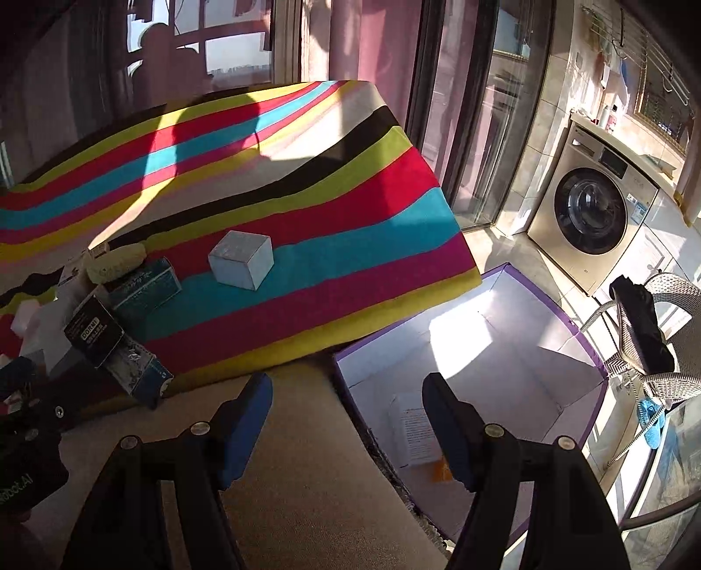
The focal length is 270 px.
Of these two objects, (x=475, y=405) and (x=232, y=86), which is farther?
(x=232, y=86)

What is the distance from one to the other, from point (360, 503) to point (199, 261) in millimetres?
260

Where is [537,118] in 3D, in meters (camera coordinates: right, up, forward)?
(0.978, 0.941, 0.859)

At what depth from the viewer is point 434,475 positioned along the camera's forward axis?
251 mm

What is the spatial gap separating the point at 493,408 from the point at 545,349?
0.406ft

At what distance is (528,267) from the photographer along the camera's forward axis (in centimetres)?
124.4

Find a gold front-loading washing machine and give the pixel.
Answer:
(592, 215)

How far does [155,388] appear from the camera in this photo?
14.3cm

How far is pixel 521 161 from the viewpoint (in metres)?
1.075

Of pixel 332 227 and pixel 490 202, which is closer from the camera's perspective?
pixel 332 227

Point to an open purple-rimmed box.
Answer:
(587, 347)

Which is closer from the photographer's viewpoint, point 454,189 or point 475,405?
point 475,405

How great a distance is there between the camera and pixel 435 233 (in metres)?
0.289

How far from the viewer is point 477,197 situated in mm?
1281

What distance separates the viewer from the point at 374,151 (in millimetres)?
323

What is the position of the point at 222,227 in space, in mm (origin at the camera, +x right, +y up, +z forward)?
(-147, 90, 291)

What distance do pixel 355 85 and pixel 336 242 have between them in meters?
0.298

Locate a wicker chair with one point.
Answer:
(672, 377)

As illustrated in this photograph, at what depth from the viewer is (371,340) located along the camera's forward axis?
25.8 centimetres

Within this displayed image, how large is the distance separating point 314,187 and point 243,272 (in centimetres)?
19.1
